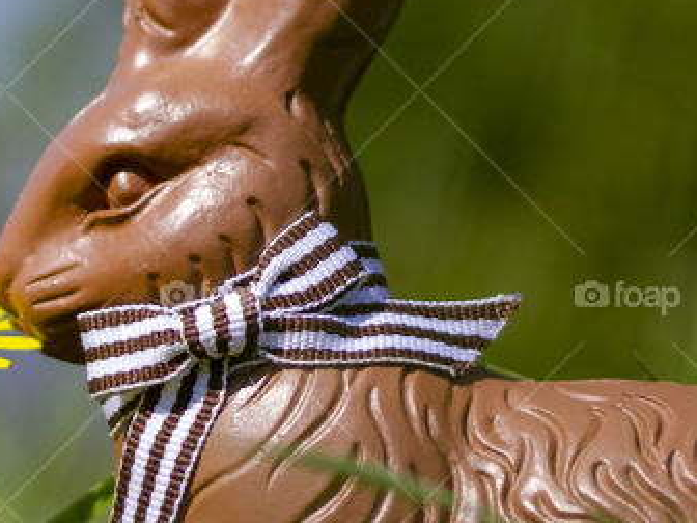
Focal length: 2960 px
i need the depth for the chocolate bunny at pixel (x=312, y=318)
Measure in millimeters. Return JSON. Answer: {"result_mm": 405}
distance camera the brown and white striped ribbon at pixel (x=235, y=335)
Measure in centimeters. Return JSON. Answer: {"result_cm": 40}
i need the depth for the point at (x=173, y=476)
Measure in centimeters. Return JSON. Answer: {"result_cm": 40}
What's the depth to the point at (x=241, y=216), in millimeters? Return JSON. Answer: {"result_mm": 408}
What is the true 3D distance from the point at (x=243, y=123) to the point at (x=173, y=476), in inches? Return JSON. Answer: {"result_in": 2}
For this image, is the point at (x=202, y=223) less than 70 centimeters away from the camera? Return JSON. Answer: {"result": true}
